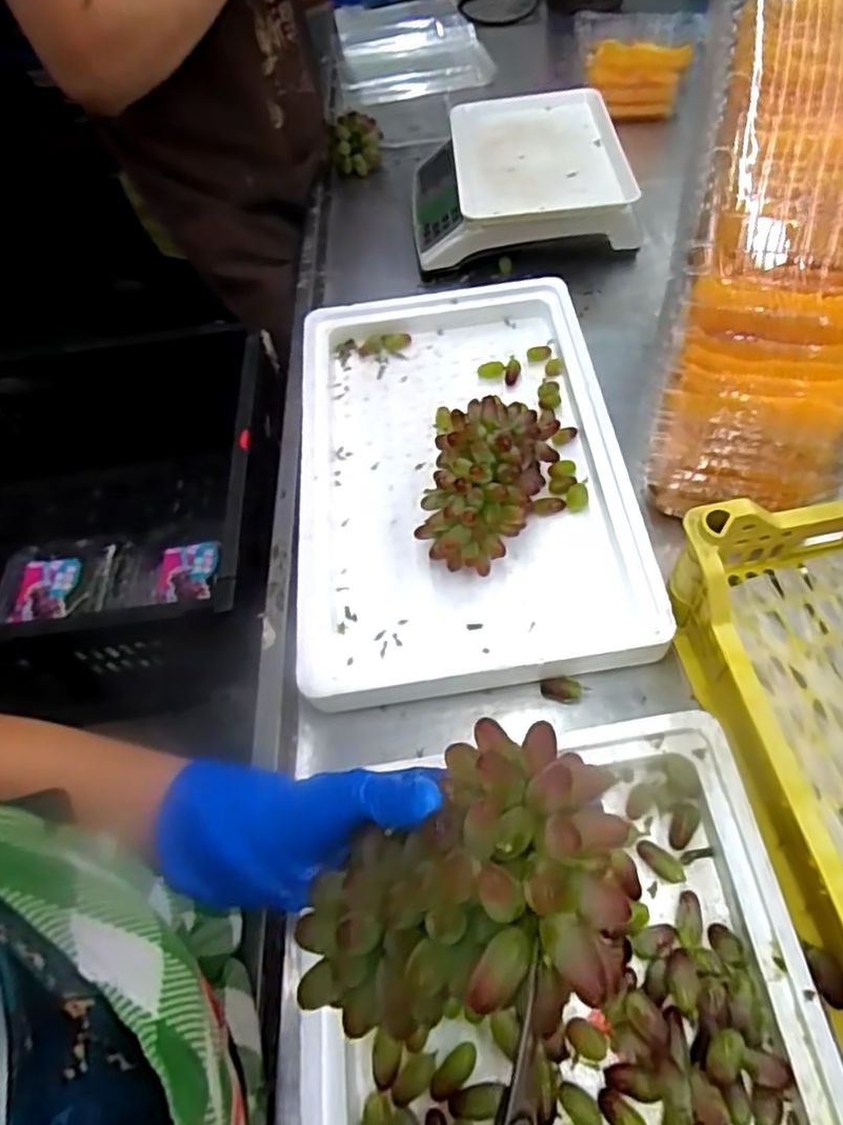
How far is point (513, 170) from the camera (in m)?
0.844
